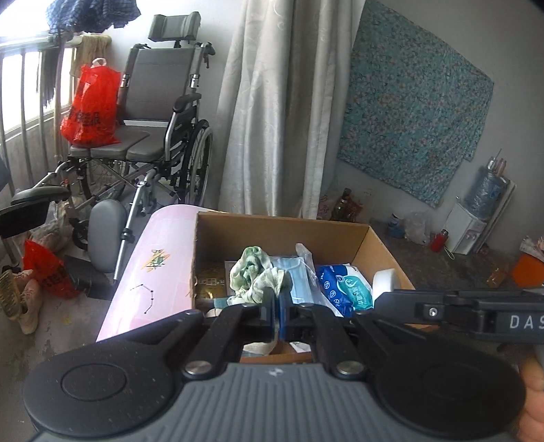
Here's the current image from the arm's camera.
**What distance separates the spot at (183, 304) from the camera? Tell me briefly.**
The spot at (183, 304) appears at a camera distance of 42.1 cm.

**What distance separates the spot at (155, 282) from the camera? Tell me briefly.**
The spot at (155, 282) appears at a camera distance of 44.3 cm.

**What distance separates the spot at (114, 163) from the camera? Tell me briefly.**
The spot at (114, 163) appears at a camera distance of 112.6 cm.

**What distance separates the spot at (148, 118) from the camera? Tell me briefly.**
The spot at (148, 118) appears at a camera distance of 118.2 cm.

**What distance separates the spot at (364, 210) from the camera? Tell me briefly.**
The spot at (364, 210) appears at a camera distance of 181.4 cm.

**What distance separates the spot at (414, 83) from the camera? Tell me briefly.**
The spot at (414, 83) appears at a camera distance of 131.4 cm.

